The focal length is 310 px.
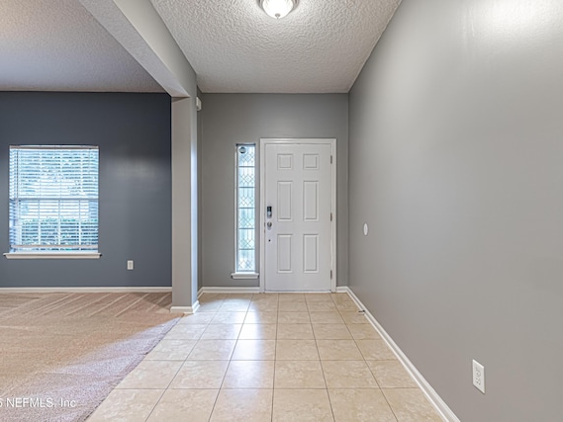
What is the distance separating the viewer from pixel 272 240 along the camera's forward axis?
4.12 metres

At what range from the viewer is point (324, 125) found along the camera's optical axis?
4126mm

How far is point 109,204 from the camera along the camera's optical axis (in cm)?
415

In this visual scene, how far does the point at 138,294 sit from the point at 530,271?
13.7ft

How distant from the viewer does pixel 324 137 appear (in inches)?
162

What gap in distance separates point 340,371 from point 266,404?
0.62 m

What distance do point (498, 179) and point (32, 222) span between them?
5.13 m

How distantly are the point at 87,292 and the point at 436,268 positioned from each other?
4282 mm

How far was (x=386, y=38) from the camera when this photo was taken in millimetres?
2590

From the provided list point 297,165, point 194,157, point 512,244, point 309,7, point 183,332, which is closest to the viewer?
point 512,244

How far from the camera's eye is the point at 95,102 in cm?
416

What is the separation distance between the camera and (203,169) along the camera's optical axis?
411 cm

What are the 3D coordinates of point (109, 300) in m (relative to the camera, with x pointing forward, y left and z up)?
(3.78, 2.09, -1.10)

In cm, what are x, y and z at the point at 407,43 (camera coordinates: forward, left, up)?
(216, -88, 117)

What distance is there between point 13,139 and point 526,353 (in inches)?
218

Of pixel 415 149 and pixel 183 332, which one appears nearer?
pixel 415 149

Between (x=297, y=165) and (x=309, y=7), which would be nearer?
(x=309, y=7)

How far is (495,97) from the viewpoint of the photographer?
126cm

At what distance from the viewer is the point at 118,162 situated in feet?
13.7

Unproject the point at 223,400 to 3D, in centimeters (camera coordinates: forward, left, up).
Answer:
(185, 35, -113)

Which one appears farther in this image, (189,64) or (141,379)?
(189,64)

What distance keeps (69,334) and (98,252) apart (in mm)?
1546

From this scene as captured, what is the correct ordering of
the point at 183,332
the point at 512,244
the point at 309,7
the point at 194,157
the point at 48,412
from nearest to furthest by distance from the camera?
the point at 512,244 < the point at 48,412 < the point at 309,7 < the point at 183,332 < the point at 194,157
